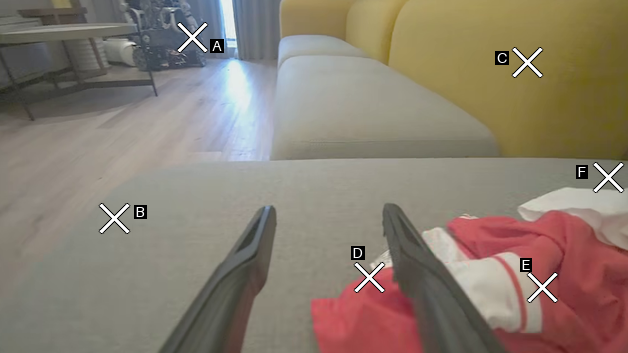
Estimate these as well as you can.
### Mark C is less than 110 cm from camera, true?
yes

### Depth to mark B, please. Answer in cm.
Relative to the camera, mark B sits at a depth of 32.6 cm.

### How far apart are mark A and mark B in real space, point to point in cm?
Measured in 3D, the distance from mark A to mark B is 323.5 cm.

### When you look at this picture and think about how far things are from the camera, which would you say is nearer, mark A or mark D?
Comparing mark A with mark D, the nearer to the camera is mark D.

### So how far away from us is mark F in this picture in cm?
The distance between the lens and mark F is 39.6 cm.

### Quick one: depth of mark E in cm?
Looking through the camera, mark E is about 13.9 cm away.

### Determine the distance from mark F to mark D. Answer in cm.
The distance of mark F from mark D is about 48.9 cm.

